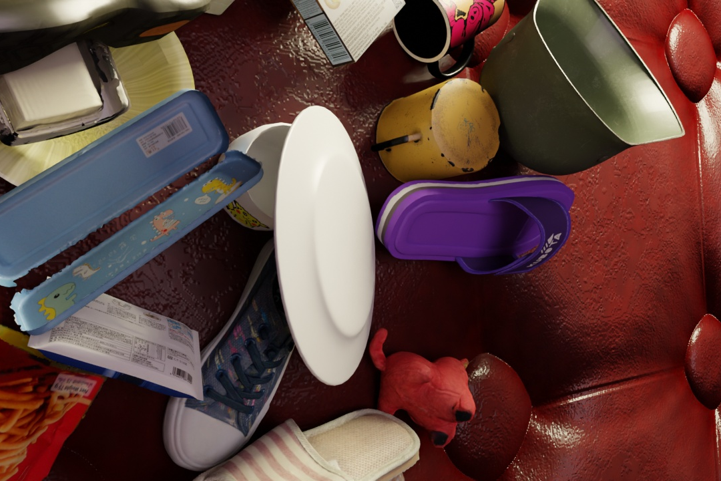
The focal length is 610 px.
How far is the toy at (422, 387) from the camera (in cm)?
65.4
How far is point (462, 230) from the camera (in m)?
0.619
